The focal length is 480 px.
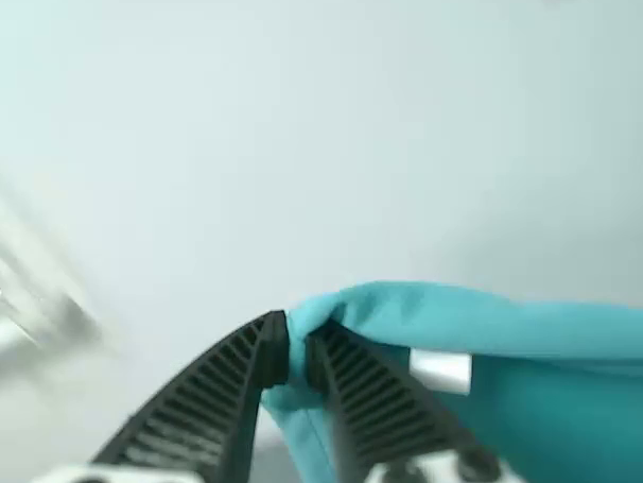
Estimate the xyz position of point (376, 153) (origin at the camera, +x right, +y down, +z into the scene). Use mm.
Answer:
(51, -82, 444)

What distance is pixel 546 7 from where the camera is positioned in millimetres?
383

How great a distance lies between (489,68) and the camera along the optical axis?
40.7 centimetres

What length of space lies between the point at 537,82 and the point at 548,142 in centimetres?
5.9

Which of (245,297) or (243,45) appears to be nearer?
(243,45)

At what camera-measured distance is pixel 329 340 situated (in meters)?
0.120

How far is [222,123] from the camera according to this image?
42.6 cm

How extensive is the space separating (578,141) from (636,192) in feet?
0.291

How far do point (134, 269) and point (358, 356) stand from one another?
0.435 metres

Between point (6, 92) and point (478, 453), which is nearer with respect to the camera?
point (478, 453)

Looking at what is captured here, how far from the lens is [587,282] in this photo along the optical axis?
522 millimetres

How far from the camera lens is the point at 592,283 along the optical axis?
0.523m

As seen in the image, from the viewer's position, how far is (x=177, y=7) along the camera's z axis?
0.381m

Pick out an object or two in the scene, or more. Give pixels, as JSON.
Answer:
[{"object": "teal shirt", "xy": [513, 346]}]

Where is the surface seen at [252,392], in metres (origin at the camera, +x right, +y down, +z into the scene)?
(-0.015, 0.032, 0.103)

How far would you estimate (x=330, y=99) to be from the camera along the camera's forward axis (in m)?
0.417

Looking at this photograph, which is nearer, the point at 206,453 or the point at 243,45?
the point at 206,453

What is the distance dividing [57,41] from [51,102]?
0.052 meters
